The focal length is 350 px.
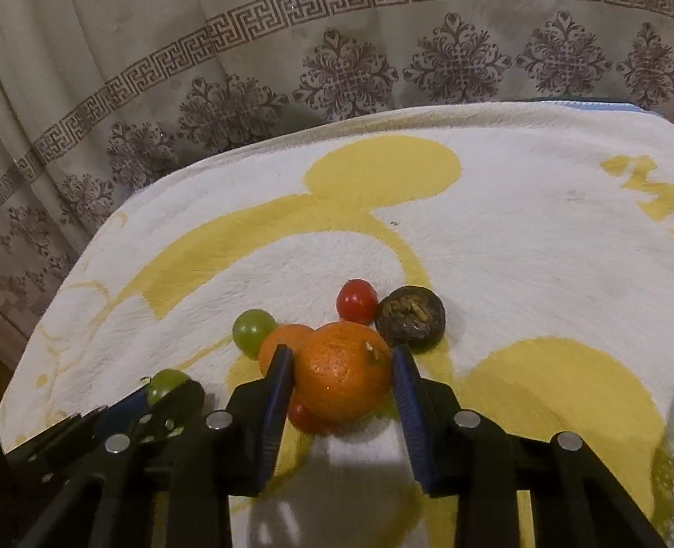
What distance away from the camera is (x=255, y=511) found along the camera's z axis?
0.487 ft

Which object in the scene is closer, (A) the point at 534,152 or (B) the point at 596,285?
(B) the point at 596,285

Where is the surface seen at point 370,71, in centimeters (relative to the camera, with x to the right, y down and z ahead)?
(4.5, -26.8, 40.0)

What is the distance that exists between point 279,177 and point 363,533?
32.4cm

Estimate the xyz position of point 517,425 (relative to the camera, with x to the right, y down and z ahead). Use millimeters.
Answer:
(88, 75, 141)

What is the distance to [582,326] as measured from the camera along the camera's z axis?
158 mm

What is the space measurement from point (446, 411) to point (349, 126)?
1.172 ft

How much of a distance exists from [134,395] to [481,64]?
0.49 metres

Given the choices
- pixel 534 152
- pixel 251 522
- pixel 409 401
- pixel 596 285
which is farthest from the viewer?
pixel 534 152

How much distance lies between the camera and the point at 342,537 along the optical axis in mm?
130

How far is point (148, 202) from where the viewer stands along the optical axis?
40.7cm

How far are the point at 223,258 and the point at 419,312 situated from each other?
0.583 feet

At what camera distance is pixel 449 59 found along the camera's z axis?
35.6 cm

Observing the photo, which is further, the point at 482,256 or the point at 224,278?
the point at 224,278

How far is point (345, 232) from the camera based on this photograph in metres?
0.26

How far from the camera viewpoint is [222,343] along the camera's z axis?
22.9 centimetres

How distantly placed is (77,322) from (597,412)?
17.34 inches

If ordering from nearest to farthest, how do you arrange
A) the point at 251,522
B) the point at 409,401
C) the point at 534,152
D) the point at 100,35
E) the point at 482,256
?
the point at 409,401, the point at 251,522, the point at 482,256, the point at 534,152, the point at 100,35

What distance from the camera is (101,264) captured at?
35.0 cm

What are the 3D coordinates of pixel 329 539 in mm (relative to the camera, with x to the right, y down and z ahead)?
(-4, 129, 131)

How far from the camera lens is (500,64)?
0.35 m

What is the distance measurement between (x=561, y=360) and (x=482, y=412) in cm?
5.2

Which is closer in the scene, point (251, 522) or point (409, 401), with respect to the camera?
point (409, 401)
